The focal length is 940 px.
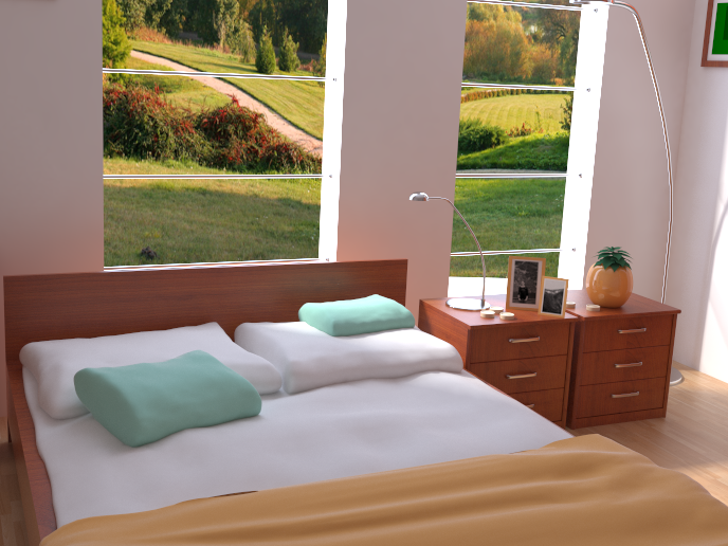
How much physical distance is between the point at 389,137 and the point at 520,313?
876mm

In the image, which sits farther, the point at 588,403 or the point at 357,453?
the point at 588,403

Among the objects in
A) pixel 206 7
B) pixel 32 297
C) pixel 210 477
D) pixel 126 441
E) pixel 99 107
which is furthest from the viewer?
pixel 206 7

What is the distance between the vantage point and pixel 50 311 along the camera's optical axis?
9.97 ft

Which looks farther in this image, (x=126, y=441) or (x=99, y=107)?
(x=99, y=107)

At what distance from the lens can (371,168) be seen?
367 centimetres

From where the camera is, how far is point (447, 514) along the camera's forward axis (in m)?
2.01

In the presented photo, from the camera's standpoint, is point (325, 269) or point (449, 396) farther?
point (325, 269)

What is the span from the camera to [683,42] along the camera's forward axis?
163 inches

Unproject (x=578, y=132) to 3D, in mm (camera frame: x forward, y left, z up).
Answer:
(4175, -953, 624)

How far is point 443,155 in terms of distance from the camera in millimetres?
3781

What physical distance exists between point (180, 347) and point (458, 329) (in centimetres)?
95

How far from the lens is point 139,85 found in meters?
5.27

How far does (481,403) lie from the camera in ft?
9.03

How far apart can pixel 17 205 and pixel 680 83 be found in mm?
2849

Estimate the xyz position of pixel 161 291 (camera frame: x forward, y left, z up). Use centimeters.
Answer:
(317, 69, -6)

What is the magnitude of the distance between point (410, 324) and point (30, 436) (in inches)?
50.5

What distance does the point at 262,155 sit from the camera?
562cm

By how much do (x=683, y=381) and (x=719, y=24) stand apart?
5.02ft

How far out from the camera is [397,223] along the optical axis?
376 cm

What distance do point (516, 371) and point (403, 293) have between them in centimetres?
54

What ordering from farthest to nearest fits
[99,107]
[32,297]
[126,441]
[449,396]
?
1. [99,107]
2. [32,297]
3. [449,396]
4. [126,441]

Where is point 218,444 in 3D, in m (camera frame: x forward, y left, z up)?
(2.34, 0.36, -0.43)
